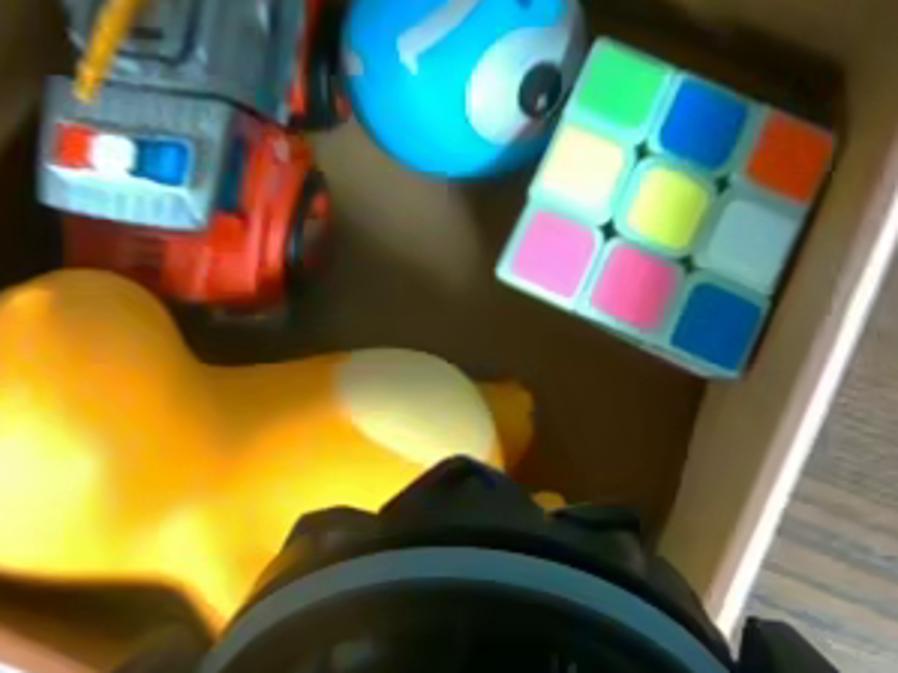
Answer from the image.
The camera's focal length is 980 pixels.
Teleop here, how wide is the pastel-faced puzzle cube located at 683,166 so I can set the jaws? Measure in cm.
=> 5.5 centimetres
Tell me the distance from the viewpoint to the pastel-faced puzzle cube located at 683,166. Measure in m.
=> 0.205 metres
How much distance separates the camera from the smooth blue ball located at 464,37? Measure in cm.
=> 20.3 centimetres
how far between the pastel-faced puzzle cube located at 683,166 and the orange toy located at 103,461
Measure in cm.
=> 13.0 centimetres
